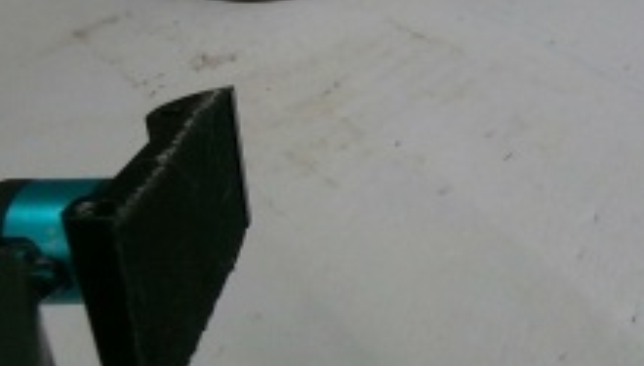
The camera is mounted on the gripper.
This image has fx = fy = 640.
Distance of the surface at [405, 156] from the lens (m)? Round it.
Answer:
0.25 metres
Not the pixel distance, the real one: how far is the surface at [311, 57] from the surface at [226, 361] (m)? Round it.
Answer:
0.16 metres
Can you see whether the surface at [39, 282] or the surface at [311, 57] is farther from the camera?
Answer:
The surface at [311, 57]
